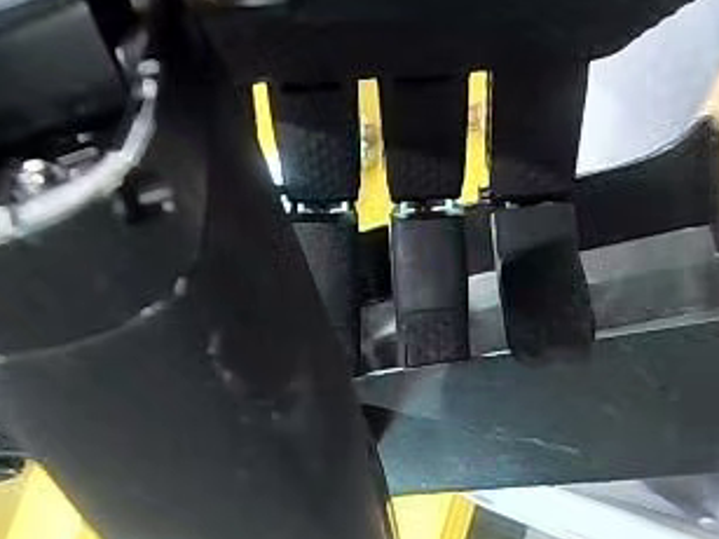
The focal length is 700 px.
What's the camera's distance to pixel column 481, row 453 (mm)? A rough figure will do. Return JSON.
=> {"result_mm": 114}
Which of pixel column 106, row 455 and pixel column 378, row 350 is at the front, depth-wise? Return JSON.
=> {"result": "pixel column 106, row 455"}
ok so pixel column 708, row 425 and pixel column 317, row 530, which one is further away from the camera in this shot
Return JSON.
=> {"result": "pixel column 708, row 425"}
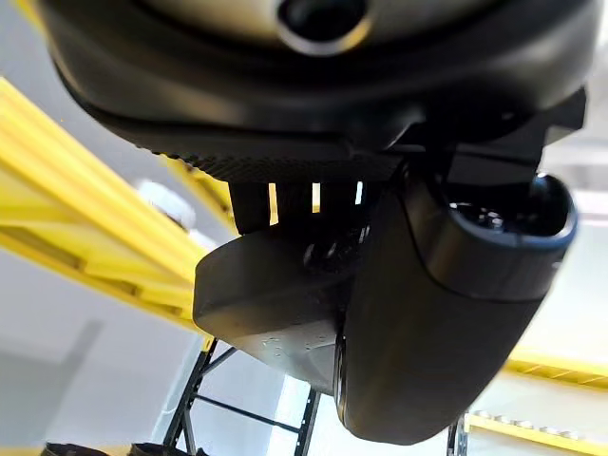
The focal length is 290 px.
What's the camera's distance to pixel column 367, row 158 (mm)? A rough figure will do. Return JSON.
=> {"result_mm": 70}
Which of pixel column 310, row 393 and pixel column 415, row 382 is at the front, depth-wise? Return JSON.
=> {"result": "pixel column 415, row 382"}
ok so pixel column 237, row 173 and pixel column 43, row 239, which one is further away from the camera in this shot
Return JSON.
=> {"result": "pixel column 43, row 239"}
